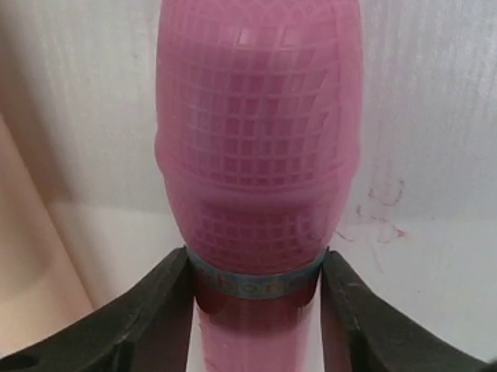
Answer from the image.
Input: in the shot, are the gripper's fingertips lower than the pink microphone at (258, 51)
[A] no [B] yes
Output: [B]
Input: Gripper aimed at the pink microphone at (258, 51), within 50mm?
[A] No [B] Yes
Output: [A]
